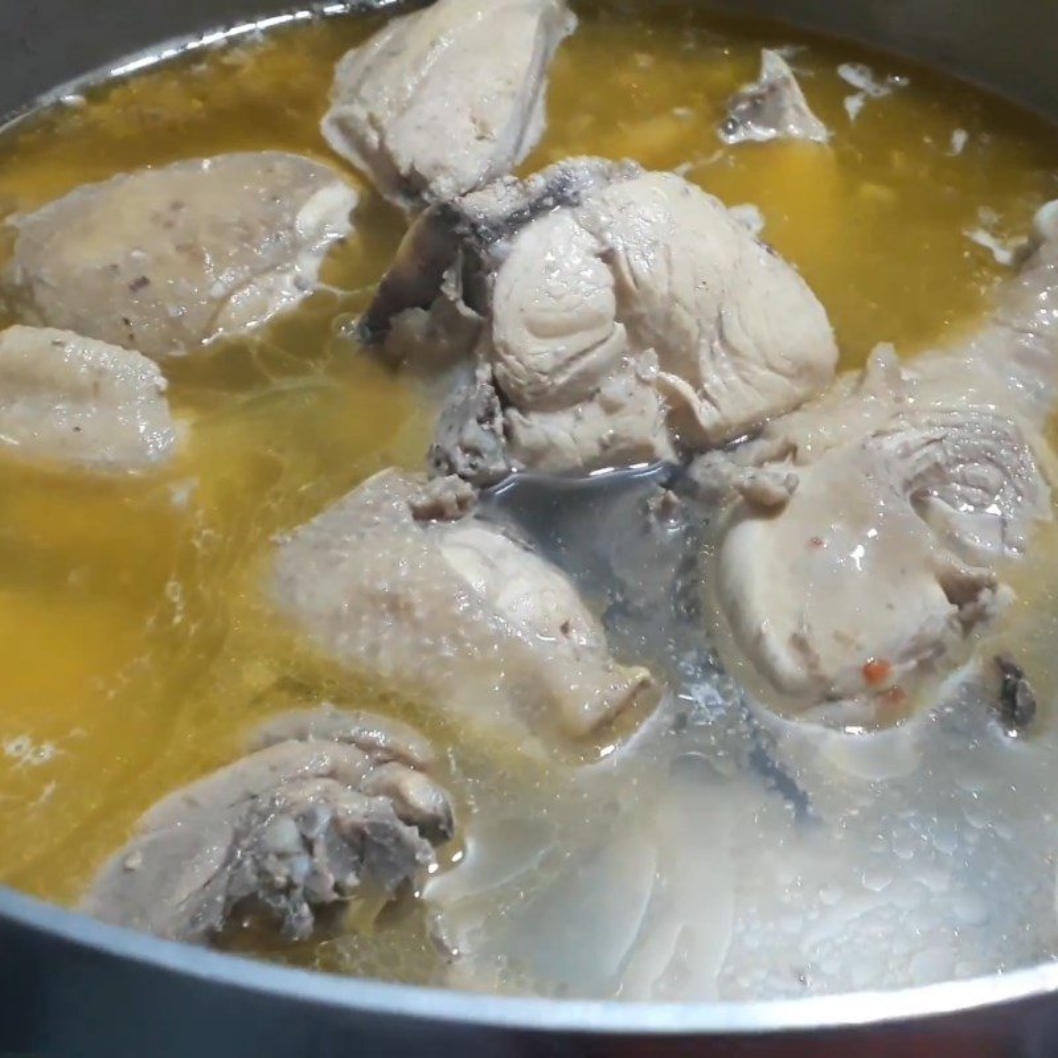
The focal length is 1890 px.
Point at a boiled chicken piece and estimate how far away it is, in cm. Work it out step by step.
Position in the image: (606, 318)
Edge pixels: (380, 290), (836, 349)
Span in pixels = sqrt((836 - 380)**2 + (349 - 290)**2) = 460 px
True span ~ 10.0 cm
Distance = focal length * true span / span in pixels = 1890 * 10.0 / 460 = 41.1 cm
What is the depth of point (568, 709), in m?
0.37
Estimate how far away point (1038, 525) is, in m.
0.41
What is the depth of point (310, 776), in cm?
35.5
